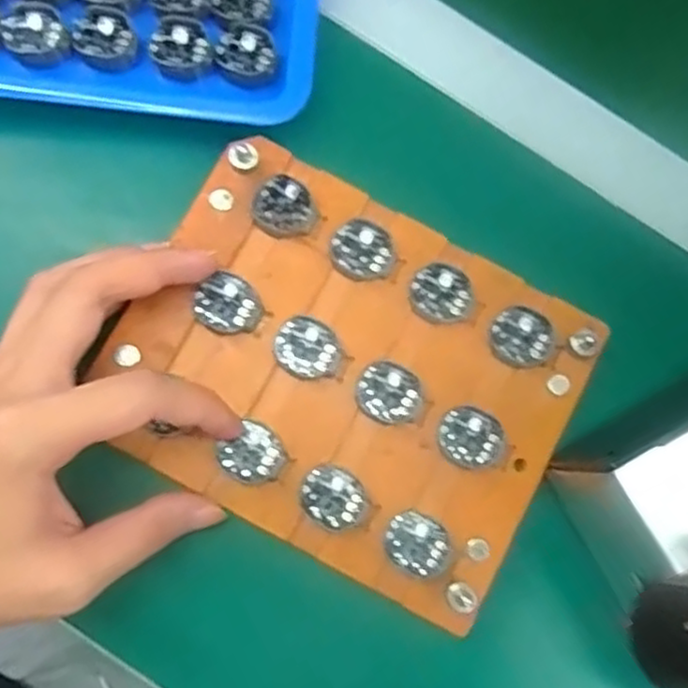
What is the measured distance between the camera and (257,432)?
0.978ft

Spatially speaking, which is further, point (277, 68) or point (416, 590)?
point (277, 68)

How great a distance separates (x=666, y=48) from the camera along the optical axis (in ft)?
1.693

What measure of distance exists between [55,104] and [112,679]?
289 mm

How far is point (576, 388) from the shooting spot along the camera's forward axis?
0.313 metres

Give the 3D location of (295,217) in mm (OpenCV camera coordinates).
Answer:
(-21, -55, 311)

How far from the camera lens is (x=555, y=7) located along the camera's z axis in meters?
0.507

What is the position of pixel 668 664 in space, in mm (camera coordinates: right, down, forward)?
(90, 89, 200)

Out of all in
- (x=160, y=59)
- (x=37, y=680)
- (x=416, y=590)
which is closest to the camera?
(x=416, y=590)

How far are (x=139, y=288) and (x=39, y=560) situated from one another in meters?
0.105

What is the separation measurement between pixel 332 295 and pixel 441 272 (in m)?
0.049

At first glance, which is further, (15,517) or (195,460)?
(195,460)

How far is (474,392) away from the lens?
312 millimetres

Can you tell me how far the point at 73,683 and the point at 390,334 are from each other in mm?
250

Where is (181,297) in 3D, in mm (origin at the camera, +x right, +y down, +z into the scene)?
(-69, -20, 304)

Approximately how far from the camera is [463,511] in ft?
0.989

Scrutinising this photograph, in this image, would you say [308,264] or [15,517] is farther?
[308,264]

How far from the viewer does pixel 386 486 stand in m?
0.301

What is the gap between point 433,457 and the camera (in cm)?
30.5

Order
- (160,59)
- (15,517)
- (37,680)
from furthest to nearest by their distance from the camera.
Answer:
(37,680) → (160,59) → (15,517)

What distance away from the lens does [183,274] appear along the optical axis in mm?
290

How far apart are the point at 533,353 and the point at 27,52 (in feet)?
0.864

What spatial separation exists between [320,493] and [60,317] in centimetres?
12.3
